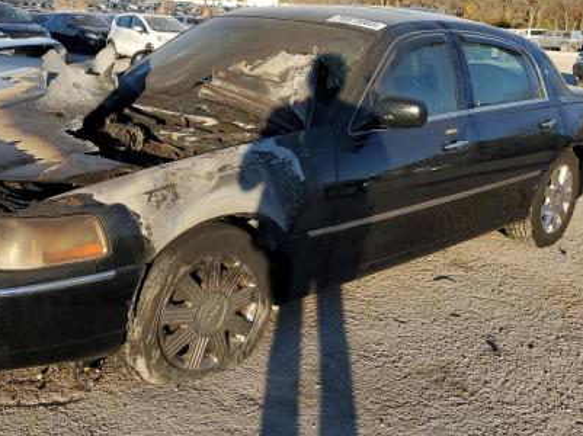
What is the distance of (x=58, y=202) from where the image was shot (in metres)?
2.54

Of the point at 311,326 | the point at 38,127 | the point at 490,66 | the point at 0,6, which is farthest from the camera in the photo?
the point at 0,6

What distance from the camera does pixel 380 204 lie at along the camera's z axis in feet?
12.0

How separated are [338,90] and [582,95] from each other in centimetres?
266

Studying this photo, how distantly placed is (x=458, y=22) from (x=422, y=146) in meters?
1.05

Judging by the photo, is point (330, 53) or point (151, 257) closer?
point (151, 257)

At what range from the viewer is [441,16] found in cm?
447

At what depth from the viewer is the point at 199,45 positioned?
4.26m

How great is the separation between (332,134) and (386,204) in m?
0.54

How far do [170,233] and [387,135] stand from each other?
1.40 metres

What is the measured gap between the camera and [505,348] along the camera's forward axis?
3.76 meters

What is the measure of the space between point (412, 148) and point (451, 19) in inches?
44.2

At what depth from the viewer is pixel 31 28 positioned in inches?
711

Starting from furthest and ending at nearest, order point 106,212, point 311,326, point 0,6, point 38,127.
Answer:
point 0,6 > point 311,326 > point 38,127 > point 106,212

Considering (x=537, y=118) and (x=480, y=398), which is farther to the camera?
(x=537, y=118)

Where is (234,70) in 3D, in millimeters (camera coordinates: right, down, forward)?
(-311, -809, 3841)

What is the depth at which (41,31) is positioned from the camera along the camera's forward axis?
708 inches

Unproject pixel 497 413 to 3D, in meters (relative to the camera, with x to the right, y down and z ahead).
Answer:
(0.88, 0.84, 3.15)

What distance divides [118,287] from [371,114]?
5.20 feet

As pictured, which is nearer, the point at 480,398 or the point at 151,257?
the point at 151,257

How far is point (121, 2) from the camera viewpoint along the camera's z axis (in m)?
74.8

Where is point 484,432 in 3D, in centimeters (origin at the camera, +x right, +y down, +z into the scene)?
(79, 88, 300)

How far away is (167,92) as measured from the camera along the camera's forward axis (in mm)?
3883
